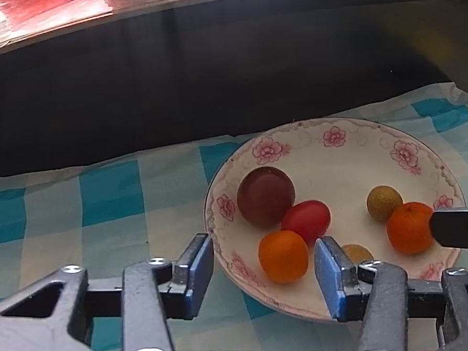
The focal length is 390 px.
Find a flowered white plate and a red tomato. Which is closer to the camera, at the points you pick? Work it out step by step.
Flowered white plate: at (342, 130), depth ≈ 32.7 cm
Red tomato: at (306, 216), depth ≈ 25.4 cm
Depths: 25.4 < 32.7
Closer to the camera: red tomato
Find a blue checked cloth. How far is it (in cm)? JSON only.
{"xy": [51, 219], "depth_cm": 29.8}
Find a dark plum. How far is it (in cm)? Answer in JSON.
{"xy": [267, 197], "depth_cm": 26.5}
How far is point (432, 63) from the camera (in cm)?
39.1
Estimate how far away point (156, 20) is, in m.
0.274
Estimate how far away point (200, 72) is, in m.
0.317
